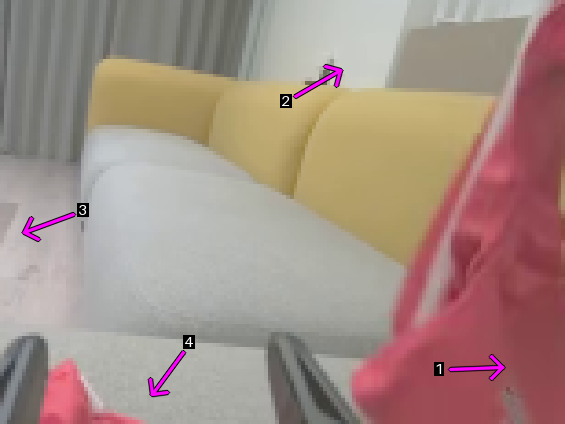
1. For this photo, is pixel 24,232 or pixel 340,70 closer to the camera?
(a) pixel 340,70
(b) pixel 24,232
b
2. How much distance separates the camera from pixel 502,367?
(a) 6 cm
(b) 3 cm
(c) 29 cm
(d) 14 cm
c
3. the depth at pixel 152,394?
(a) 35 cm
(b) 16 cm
a
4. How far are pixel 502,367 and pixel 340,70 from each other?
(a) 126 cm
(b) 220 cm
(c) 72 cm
b
